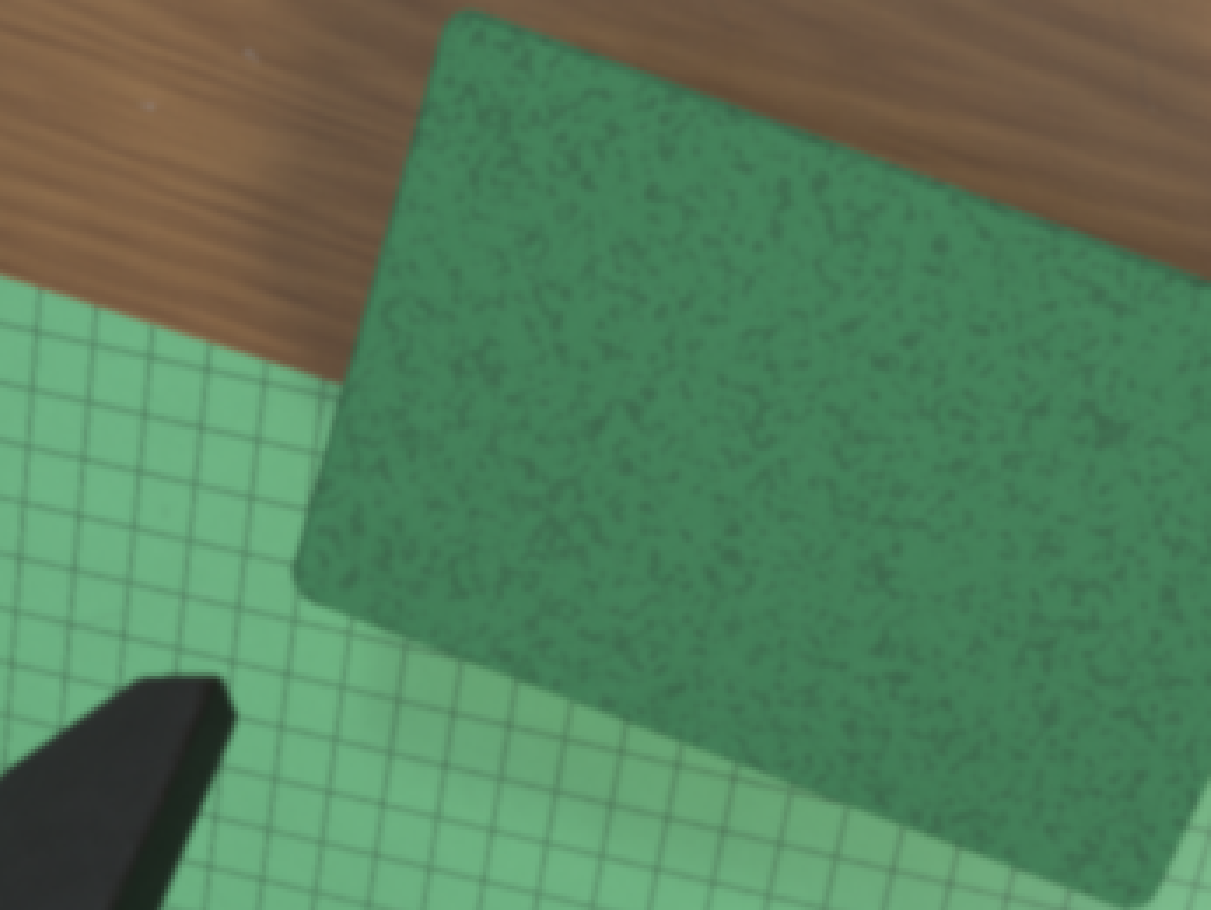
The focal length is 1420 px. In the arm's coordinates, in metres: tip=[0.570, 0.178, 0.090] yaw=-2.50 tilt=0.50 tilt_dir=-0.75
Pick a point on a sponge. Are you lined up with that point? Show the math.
Sponge: pixel (824, 460)
Going straight down, the gripper lands at: (872, 511)
Offset right in the image ≈ -0.006 m
Offset up in the image ≈ 0.006 m
Image right, in the arm's axes = (cos(yaw), sin(yaw)) = (cos(-2.50), sin(-2.50)) = (-0.801, -0.598)
Image up, in the arm's axes = (-sin(yaw), cos(yaw)) = (0.598, -0.801)
Move = offset right * image right + offset up * image up = -0.006 * (-0.801, -0.598) + 0.006 * (0.598, -0.801) = (0.008, -0.001) m
New position = tip + move = (0.570, 0.178) + (0.008, -0.001) = (0.578, 0.177) m
Distance to move = sqrt(0.008^2 + (-0.001)^2) = 0.008 m
Lined up (within 0.02 m)? 0.008 < 0.02, so yes
